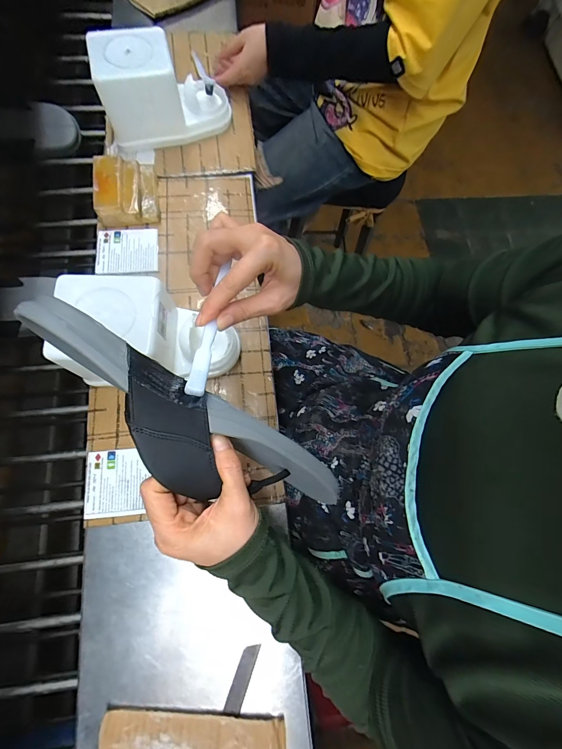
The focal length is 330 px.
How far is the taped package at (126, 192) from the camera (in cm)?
48.3
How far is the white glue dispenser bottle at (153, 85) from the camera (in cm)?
50.5
